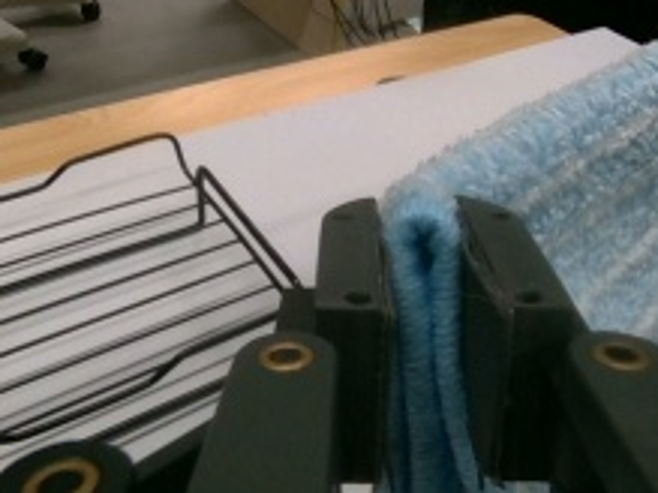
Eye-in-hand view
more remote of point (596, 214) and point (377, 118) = Point (377, 118)
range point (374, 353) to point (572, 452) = 2.5 cm
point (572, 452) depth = 7.1 cm
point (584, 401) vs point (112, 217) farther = Point (112, 217)
